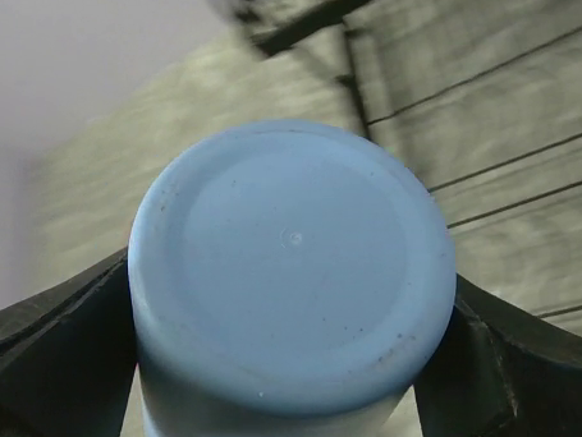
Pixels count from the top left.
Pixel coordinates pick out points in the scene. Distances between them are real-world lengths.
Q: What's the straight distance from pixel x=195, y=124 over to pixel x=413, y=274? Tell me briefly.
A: Looks like 629 millimeters.
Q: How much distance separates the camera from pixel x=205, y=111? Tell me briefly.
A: Looks like 683 millimeters.
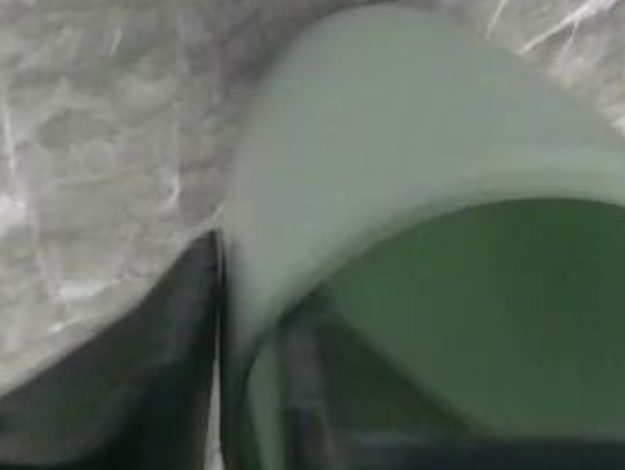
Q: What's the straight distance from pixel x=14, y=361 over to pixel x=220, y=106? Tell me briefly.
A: Looks like 80 millimeters.
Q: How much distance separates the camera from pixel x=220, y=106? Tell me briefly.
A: Looks like 205 millimeters.
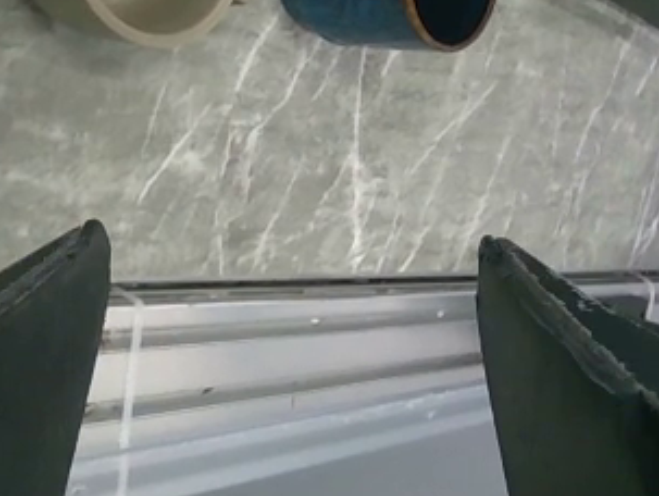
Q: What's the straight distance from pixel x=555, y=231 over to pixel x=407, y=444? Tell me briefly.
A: Looks like 192 millimeters.
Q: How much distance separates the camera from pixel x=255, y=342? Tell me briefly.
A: Looks like 406 millimeters.
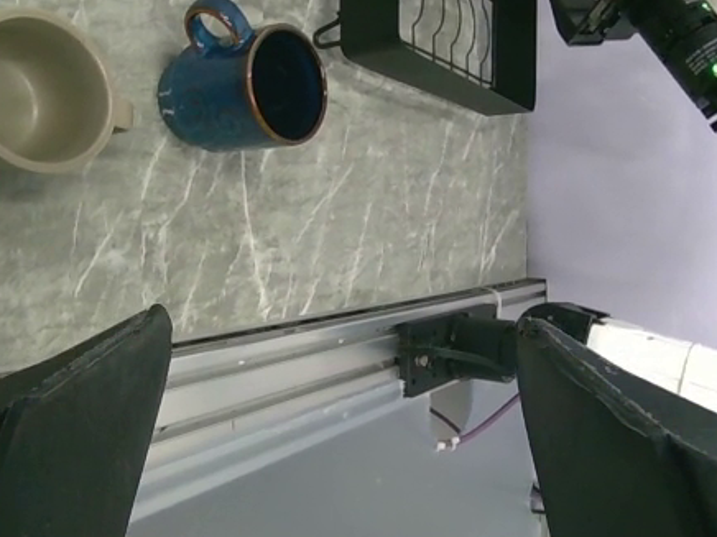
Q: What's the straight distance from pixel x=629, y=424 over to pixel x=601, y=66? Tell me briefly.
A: Looks like 863 millimeters.
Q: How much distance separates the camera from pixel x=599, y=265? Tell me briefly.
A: Looks like 865 millimeters.
